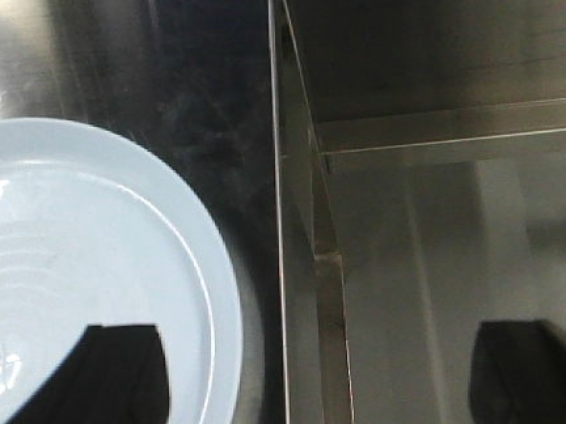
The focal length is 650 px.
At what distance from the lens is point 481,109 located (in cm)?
72.2

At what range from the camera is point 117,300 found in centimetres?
24.7

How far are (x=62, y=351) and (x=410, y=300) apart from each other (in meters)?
0.922

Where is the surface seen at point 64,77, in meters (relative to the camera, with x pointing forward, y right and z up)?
(0.297, -0.098, 0.061)

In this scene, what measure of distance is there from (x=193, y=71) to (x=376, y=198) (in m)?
0.937

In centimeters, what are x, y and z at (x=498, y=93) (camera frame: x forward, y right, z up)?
(74.2, 24.9, 13.7)

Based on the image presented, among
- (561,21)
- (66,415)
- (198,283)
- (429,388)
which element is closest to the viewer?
(66,415)

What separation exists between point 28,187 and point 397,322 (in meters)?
0.907

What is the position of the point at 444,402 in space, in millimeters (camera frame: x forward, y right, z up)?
(1035, 257, -302)

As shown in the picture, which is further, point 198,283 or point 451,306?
point 451,306

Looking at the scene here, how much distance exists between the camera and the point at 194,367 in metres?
0.234

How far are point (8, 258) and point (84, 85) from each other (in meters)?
0.084

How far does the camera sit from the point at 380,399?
1055mm

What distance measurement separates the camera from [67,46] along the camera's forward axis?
0.998 feet

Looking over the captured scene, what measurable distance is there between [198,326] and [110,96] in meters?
0.116

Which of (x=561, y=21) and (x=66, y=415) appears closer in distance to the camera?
(x=66, y=415)

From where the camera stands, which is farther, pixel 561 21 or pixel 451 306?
pixel 451 306

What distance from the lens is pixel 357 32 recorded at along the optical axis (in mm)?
815

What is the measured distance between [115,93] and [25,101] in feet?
0.136

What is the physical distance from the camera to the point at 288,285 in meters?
0.247

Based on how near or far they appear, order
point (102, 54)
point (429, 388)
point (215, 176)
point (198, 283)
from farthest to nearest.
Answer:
point (429, 388)
point (102, 54)
point (215, 176)
point (198, 283)

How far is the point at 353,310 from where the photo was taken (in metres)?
1.123

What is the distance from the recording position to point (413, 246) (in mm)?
1149
